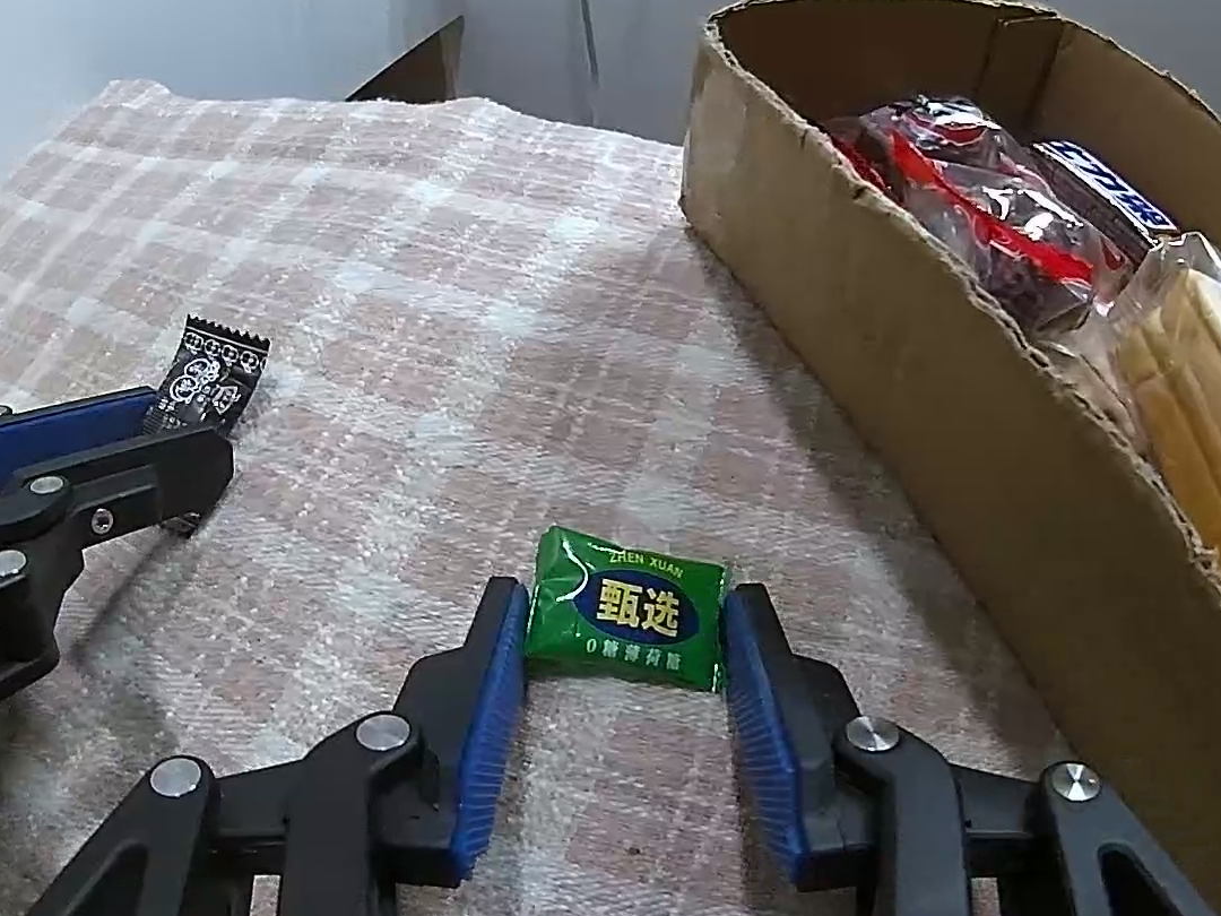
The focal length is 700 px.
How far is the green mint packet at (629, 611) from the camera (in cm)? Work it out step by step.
True size ≈ 2.2 cm
Endpoints: (618, 672), (640, 551)
Apparent size = √((640 - 618)² + (672 - 551)²) = 123 px
Distance = focal length × true size / apparent size = 700 × 2.2 / 123 = 12.5 cm
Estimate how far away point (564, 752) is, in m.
0.110
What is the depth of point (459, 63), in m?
0.649
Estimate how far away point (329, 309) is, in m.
0.170
